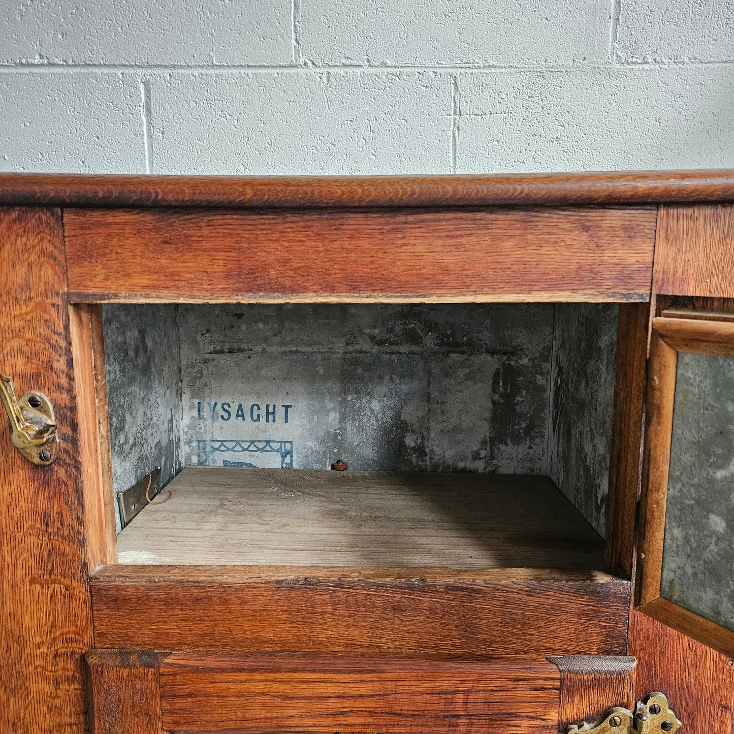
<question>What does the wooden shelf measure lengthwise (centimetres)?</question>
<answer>49.6</answer>
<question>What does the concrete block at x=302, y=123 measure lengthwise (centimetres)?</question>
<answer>36.7</answer>
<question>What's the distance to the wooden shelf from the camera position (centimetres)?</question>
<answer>88.9</answer>
